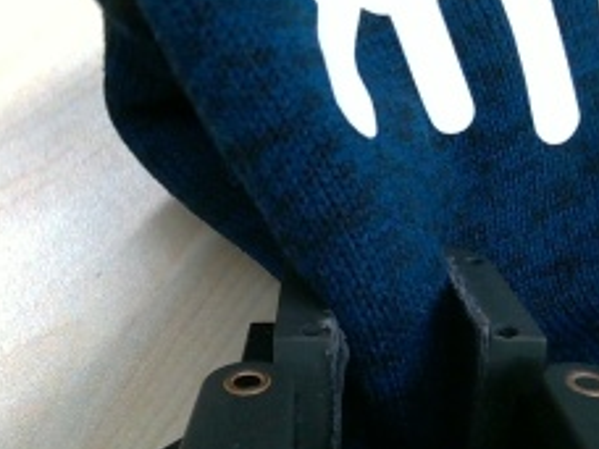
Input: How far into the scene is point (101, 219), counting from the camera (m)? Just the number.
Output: 0.130
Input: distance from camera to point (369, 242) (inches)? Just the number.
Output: 3.4
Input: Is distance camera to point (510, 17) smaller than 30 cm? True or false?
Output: True.
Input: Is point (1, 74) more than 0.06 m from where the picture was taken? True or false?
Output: True.
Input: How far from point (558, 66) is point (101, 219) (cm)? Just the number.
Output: 12.5
